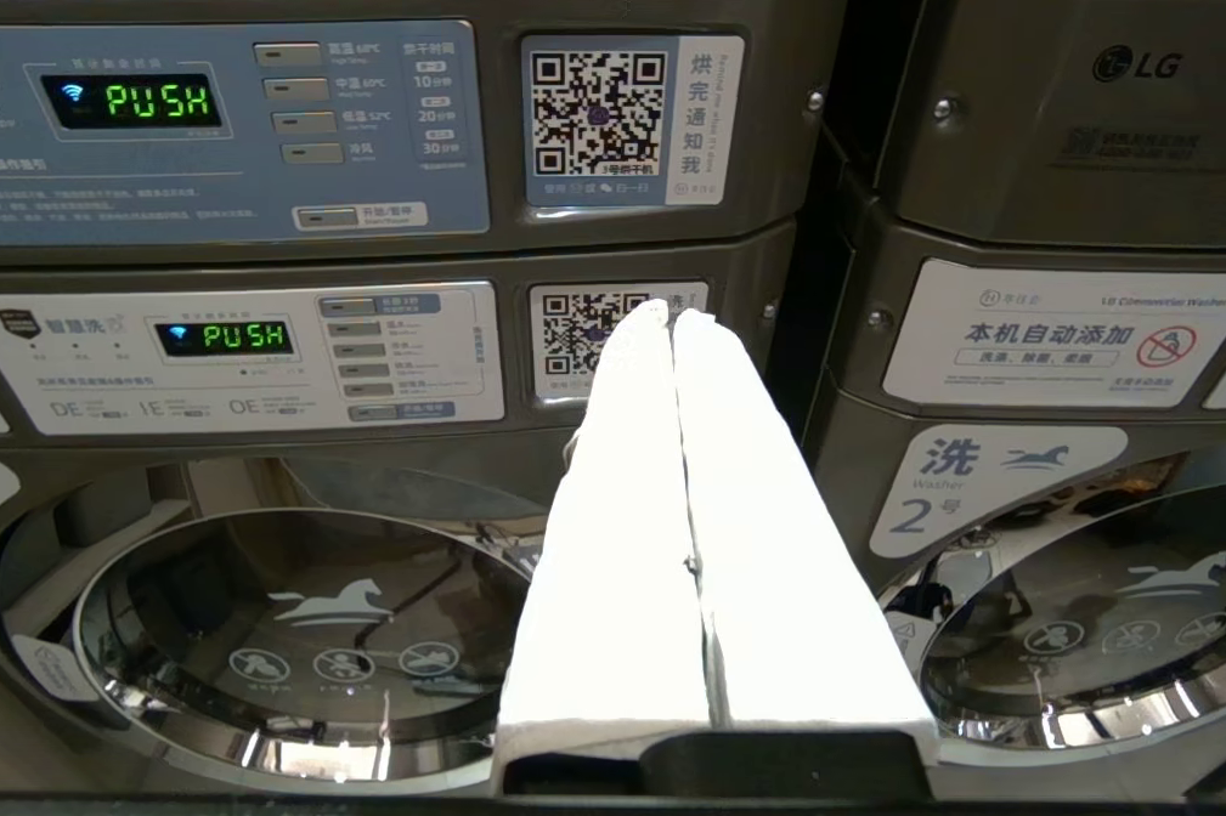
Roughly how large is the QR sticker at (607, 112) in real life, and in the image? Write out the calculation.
Physical size ≈ 6.2 cm
Opposite edges: (532, 112), (664, 112)
Size in pixels = 664 − 532 = 132 px
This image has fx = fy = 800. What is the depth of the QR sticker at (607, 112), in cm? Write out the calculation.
Depth = focal length × physical size / size in pixels = 800 × 6.2 / 132 = 37.6 cm
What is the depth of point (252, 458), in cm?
50.3
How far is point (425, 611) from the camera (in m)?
0.672
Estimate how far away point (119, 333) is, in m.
0.430
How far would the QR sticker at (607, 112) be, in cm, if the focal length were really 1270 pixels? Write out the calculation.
Depth = focal length × physical size / size in pixels = 1270 × 6.2 / 132 = 59.7 cm
